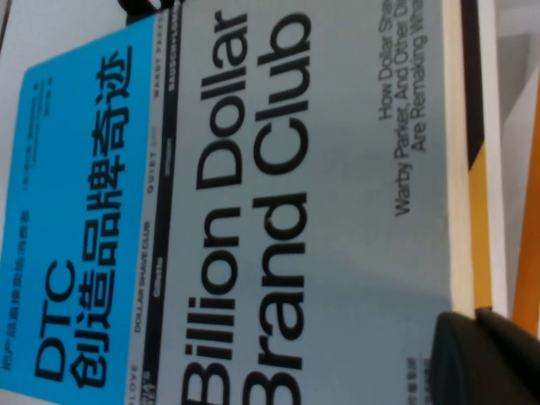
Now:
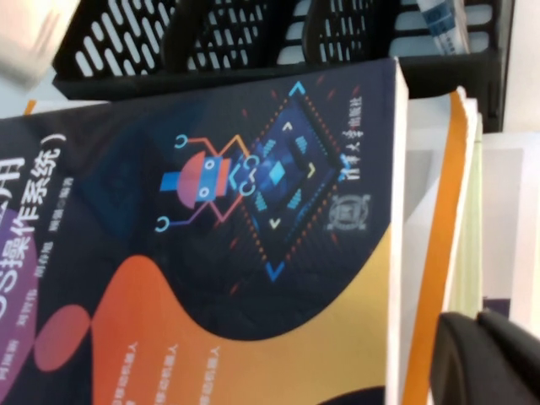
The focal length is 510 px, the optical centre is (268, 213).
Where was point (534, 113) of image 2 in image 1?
out of view
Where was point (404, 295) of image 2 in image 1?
[508, 201]
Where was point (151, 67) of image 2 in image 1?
out of view
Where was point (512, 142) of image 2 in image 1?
out of view
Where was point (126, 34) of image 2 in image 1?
out of view
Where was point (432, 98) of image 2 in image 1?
out of view
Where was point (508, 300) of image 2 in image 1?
out of view
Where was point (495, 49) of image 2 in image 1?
out of view
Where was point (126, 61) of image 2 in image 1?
out of view
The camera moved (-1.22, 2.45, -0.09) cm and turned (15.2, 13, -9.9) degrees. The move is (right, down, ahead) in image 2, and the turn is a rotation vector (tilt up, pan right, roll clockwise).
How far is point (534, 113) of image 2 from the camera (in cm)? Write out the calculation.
Same point in image 1: out of view, so can't triangulate
Estimated depth ≈ 28.5 cm
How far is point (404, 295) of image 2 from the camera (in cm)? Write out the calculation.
Same point in image 1: (508, 201)
Lens distortion: small
Corrected for the turn = (508, 201) rotated by (-15.2, -13, 9.9) degrees = (372, 365)
Parallax in y = 365 − 295 = 70 px
Pixels from centre = 365 − 213 = 152 px
Depth = (focal length × move down − pixels from centre × move ahead) ÷ parallax = (510 × 2.45 − 152 × (-0.09)) ÷ 70 = (1249.5 − (-13.68)) ÷ 70 = 1263.18 ÷ 70 = 18.0 cm
